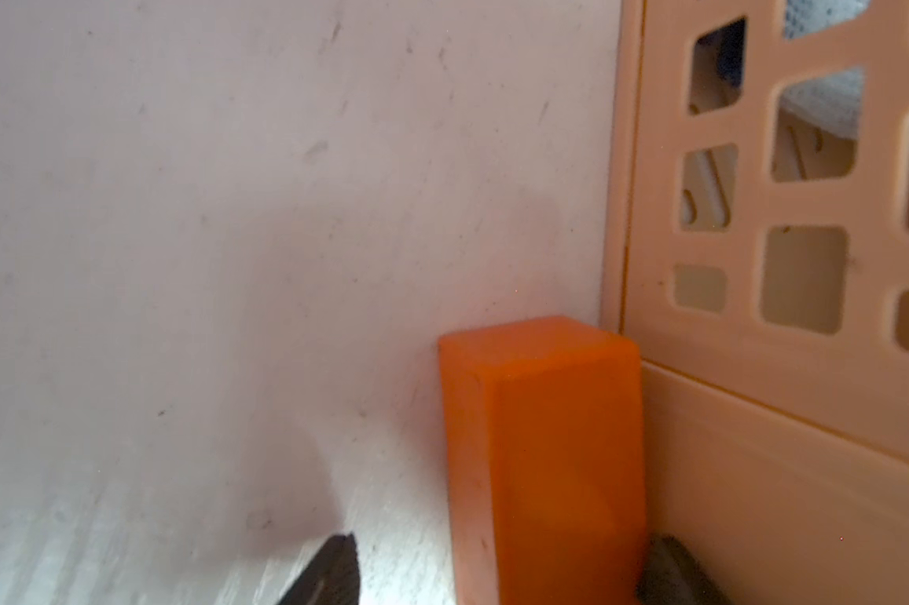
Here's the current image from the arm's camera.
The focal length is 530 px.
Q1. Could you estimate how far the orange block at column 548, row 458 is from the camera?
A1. 0.088 meters

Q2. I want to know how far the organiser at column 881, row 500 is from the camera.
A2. 0.063 meters

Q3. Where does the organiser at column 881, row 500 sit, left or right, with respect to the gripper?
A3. right

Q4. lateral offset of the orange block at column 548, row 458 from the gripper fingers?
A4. right by 0.009 meters

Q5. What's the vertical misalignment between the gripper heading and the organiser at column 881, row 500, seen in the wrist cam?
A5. up by 0.036 meters

